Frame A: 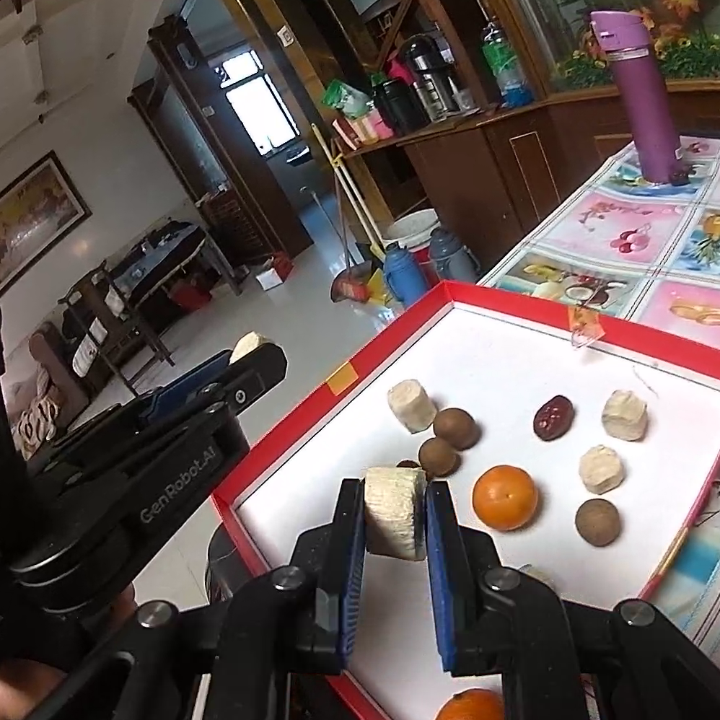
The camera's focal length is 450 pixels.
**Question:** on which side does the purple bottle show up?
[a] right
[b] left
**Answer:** [a]

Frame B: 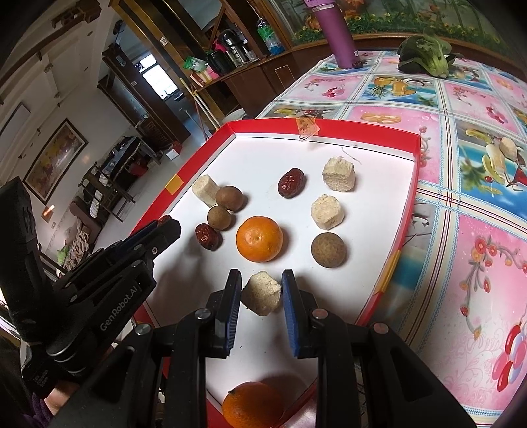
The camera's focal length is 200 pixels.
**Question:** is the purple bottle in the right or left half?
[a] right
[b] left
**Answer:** [a]

